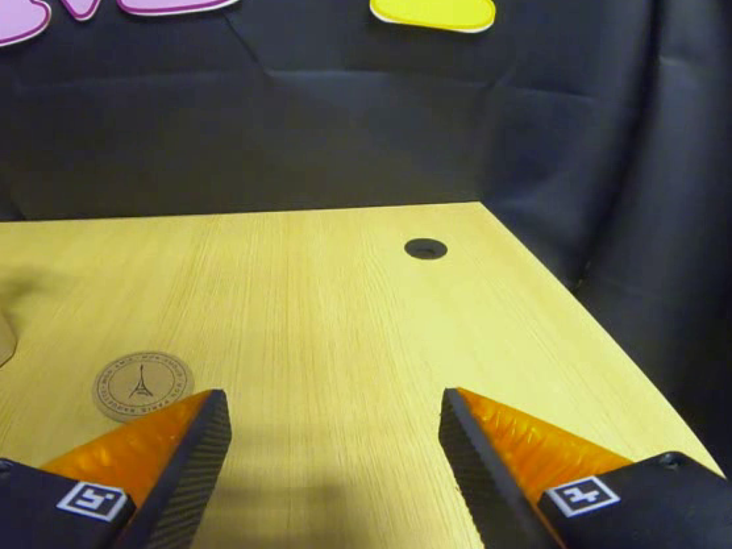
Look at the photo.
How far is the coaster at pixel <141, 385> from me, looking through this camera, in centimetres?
Roughly 33.0 centimetres.
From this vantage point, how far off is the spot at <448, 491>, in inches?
Roughly 10.2 inches.
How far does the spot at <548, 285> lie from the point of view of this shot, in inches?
Roughly 18.5 inches.
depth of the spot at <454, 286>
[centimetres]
Roughly 47.3 centimetres.
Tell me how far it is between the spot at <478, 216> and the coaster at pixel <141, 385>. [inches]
Roughly 20.2 inches.
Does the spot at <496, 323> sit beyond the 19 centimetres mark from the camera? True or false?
True.
